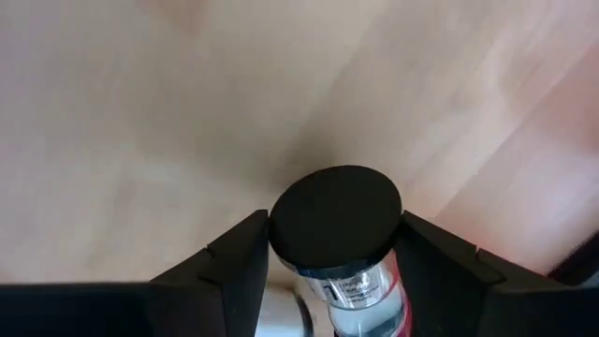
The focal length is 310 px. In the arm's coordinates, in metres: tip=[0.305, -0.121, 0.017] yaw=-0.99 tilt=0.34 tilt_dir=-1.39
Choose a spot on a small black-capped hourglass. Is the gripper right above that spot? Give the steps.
Small black-capped hourglass: at (336, 220)
Spot straight below the gripper: (331, 221)
Offset right in the image: about -0.002 m
Offset up in the image: about 0.006 m
Image right, in the arm's axes = (cos(yaw), sin(yaw)) = (cos(-0.99), sin(-0.99)) = (0.549, -0.836)
Image up, in the arm's axes = (-sin(yaw), cos(yaw)) = (0.836, 0.549)
Move = offset right * image right + offset up * image up = -0.002 * (0.549, -0.836) + 0.006 * (0.836, 0.549) = (0.004, 0.005) m
Goal = tip + move = (0.305, -0.121) + (0.004, 0.005) = (0.309, -0.116) m
Length of the move = sqrt(0.004^2 + 0.005^2) = 0.006 m
Lined up (within 0.02 m)? 0.006 < 0.02, so yes
